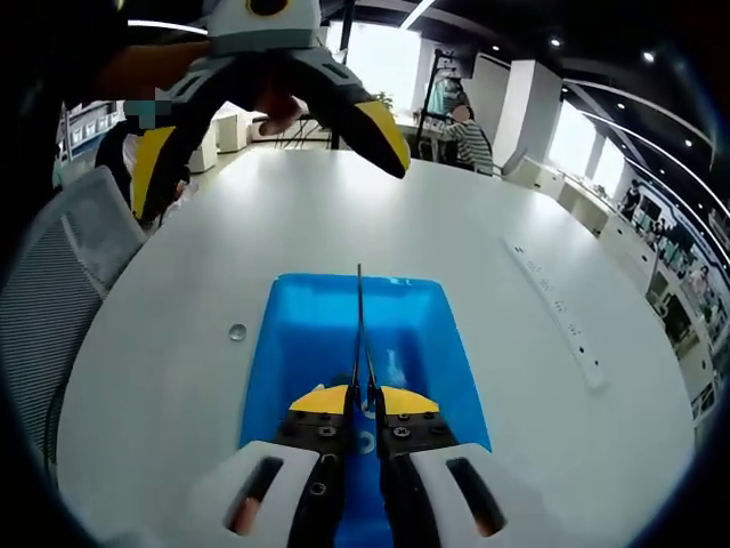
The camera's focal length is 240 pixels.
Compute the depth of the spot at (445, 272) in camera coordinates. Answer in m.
0.276
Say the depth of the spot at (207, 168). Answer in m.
2.534
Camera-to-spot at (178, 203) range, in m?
0.668
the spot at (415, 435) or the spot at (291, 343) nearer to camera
spot at (415, 435)
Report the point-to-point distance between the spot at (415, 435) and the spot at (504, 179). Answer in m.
2.302
